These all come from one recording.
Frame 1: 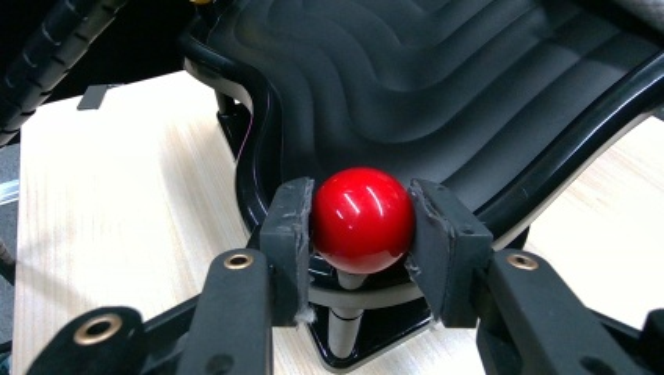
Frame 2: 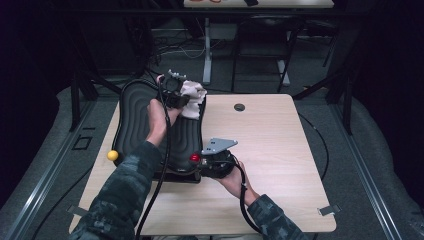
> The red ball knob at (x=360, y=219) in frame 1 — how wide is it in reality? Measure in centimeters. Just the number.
2.5
